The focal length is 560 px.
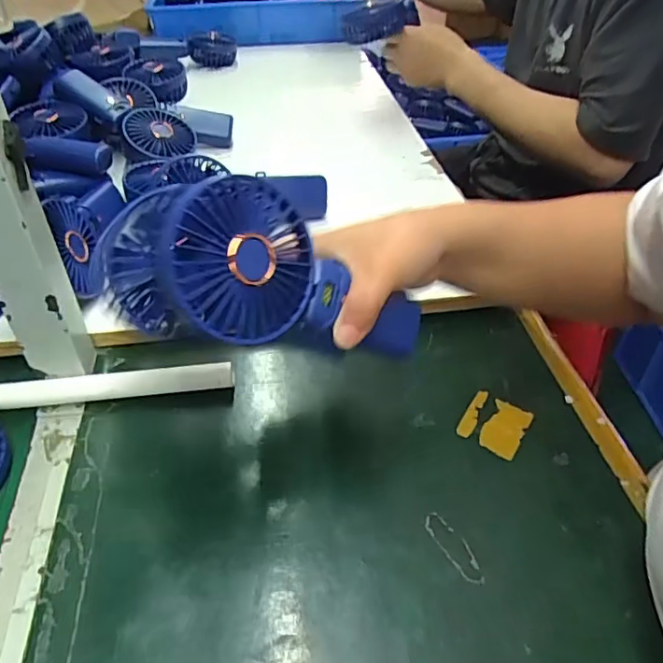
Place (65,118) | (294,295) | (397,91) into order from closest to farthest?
1. (294,295)
2. (65,118)
3. (397,91)

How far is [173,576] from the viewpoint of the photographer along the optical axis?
13.46 inches

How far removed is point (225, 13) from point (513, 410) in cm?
93.0

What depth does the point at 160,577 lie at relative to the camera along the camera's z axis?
0.340m

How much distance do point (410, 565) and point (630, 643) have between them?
0.126 meters

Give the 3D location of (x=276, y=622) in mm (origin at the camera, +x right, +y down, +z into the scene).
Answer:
(-32, 168, 326)

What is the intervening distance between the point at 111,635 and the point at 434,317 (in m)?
0.352

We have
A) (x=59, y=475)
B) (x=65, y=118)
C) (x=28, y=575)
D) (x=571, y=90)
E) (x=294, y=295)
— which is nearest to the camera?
(x=294, y=295)

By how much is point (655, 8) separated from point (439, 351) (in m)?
0.445

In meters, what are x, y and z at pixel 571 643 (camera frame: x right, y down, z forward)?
(0.135, 0.176, 0.326)

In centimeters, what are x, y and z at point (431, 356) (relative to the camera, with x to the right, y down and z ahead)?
(8.7, 2.1, 49.5)

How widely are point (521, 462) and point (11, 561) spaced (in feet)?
1.152

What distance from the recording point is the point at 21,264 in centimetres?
36.5

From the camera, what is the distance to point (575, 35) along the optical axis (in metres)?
0.719

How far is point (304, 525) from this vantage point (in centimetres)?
36.8

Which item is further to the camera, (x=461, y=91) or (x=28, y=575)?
(x=461, y=91)

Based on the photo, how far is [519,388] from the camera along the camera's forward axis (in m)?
0.466

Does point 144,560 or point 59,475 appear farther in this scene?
point 59,475

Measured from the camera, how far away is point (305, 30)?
3.558 ft

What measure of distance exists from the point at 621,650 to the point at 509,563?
7.0cm

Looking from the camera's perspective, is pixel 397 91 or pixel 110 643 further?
pixel 397 91

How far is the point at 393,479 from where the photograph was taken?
400 millimetres

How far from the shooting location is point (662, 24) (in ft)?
1.989
